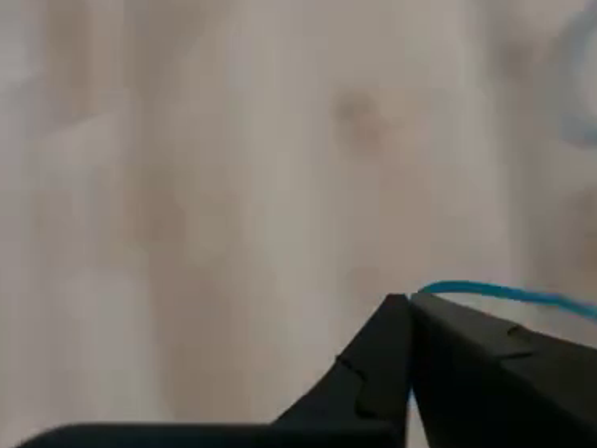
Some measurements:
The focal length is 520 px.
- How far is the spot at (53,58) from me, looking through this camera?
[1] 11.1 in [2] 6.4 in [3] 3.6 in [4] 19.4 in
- 1
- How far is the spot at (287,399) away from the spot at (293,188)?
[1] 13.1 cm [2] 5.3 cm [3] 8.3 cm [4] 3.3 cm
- 3
